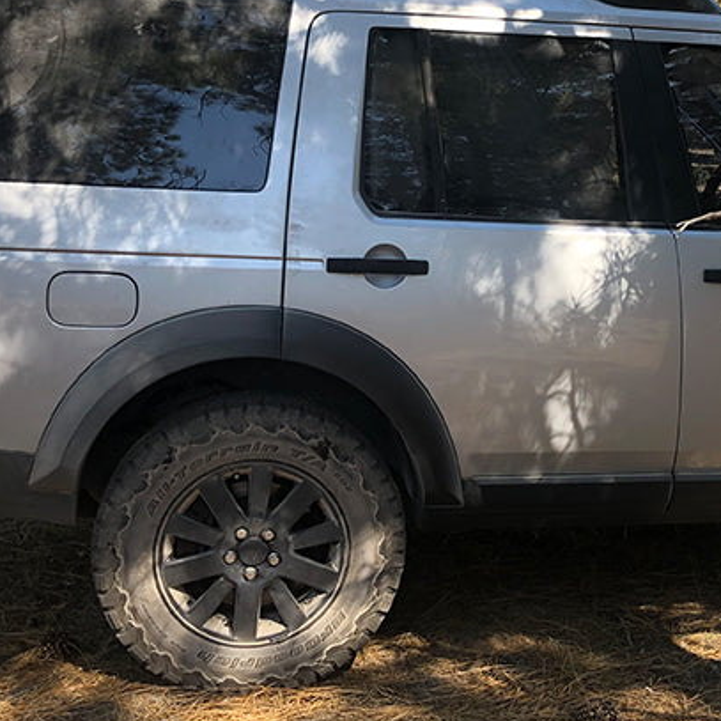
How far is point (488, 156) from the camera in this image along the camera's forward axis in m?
3.21

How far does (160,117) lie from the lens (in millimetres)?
3100

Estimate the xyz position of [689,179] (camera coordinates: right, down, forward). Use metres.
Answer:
(0.98, -0.54, 3.29)

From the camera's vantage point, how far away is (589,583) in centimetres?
401

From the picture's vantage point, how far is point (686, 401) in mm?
3268

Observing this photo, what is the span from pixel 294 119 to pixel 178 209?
420 mm

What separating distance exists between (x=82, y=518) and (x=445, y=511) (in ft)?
3.49

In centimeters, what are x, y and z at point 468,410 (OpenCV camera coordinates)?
(31, 14, 318)

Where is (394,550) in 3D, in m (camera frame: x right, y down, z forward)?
(0.10, 0.54, 3.21)

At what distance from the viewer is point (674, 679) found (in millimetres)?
3297

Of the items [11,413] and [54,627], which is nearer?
[11,413]

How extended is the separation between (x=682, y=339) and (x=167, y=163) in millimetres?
1564

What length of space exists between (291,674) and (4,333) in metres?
1.23

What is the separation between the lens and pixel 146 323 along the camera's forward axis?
303 centimetres

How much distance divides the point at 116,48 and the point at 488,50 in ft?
3.49

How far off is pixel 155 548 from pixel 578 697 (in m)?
1.26

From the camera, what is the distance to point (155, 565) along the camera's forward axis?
312 centimetres

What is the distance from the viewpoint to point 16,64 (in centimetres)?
305

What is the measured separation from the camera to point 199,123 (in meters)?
3.11
